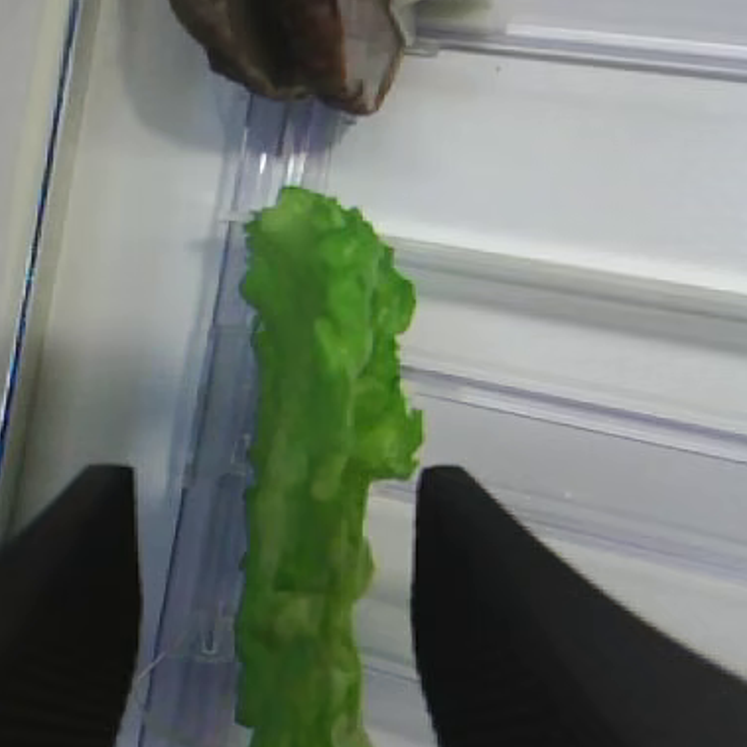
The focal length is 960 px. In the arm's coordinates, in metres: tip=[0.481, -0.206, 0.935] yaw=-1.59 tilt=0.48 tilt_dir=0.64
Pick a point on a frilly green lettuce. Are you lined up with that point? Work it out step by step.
Frilly green lettuce: at (328, 468)
Where the gripper would land: (328, 481)
Gap right in the picture ≈ 0.001 m
Gap up in the picture ≈ 0.002 m
Picture right, in the arm's axes = (cos(yaw), sin(yaw)) = (cos(-1.59), sin(-1.59)) = (-0.019, -1.000)
Picture up, in the arm's axes = (-sin(yaw), cos(yaw)) = (1.000, -0.019)
Move = gap right × picture right + gap up × picture up = 0.001 × (-0.019, -1.000) + 0.002 × (1.000, -0.019) = (0.002, -0.001) m
New position = tip + move = (0.481, -0.206) + (0.002, -0.001) = (0.483, -0.207) m
Length of the move = √(0.002² + (-0.001)²) = 0.002 m
Lined up (within 0.02 m)? 0.002 < 0.02, so yes
